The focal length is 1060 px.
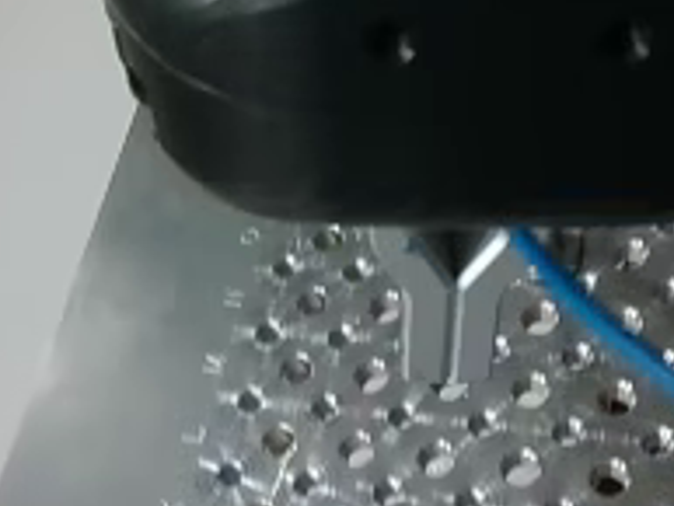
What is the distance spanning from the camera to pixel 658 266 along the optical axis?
26.5 cm

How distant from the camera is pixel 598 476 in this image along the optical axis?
9.63 inches

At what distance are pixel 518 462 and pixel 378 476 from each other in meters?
0.034

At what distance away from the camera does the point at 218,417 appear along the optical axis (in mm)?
273

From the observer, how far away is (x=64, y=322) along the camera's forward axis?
0.300 metres

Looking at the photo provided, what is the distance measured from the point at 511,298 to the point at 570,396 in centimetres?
3.1

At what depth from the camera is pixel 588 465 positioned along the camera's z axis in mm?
243

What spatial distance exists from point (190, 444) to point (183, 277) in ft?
0.168

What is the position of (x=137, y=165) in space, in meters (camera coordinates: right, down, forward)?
(-0.060, -0.026, 0.325)

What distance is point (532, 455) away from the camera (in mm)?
248

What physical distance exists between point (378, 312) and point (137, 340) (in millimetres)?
67

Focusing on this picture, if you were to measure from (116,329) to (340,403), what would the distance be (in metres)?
0.070

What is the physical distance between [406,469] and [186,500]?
5.6 centimetres

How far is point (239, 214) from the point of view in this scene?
0.306 m

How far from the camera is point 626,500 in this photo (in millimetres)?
237

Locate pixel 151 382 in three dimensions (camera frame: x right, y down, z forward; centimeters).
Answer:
(-4.9, 3.4, 28.3)

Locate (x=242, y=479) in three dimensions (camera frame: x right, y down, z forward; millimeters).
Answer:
(-23, 56, 262)

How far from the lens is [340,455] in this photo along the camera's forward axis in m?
0.260
